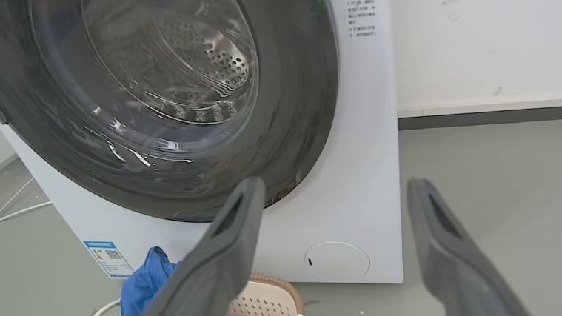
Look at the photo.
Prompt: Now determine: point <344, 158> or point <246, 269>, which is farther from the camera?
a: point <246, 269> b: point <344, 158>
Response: b

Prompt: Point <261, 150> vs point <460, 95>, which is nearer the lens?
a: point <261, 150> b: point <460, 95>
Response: a

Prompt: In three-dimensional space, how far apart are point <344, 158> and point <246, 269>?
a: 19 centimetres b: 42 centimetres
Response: b

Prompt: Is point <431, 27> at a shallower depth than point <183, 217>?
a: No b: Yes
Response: a

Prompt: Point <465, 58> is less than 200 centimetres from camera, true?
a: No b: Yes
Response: b

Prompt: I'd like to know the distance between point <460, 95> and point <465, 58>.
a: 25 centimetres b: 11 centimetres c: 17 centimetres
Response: b

